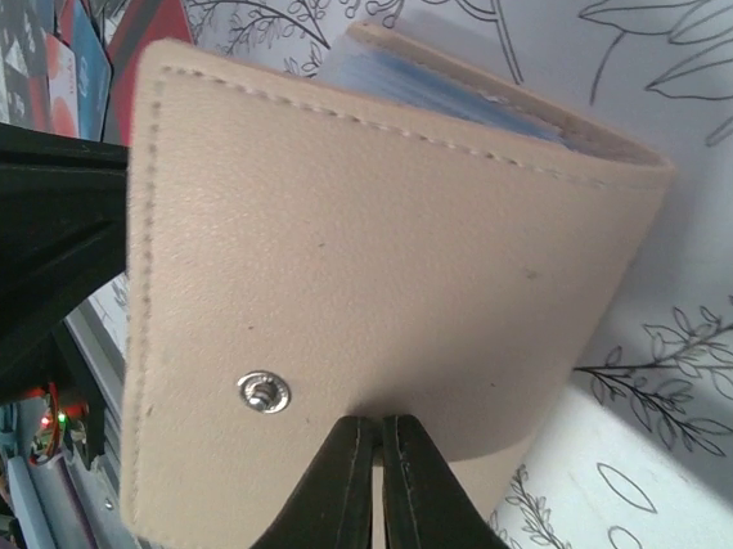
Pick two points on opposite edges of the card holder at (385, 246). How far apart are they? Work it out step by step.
Physical span: about 7.5 cm
Edge pixels: (130, 283), (611, 297)
Span in pixels = sqrt((611 - 130)^2 + (297 - 283)^2) = 481 px
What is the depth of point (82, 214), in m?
0.13
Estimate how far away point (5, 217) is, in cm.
11.8
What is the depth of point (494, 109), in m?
0.10
